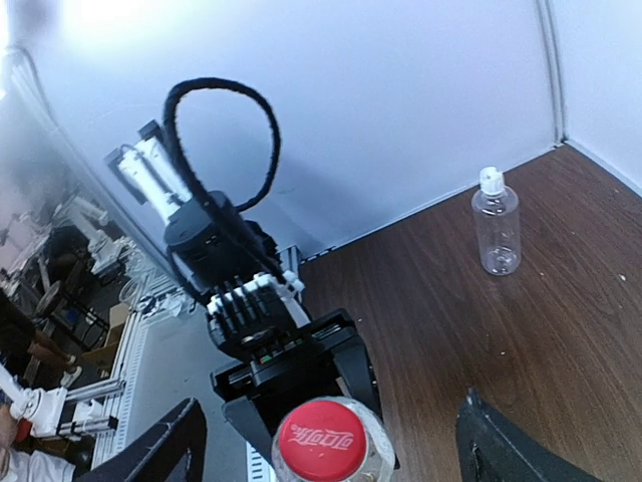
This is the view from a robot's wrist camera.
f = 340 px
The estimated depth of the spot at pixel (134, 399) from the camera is sixty-four centimetres.
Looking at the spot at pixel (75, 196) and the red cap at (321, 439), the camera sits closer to the red cap at (321, 439).
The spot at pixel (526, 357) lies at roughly thirty-nine centimetres from the camera.
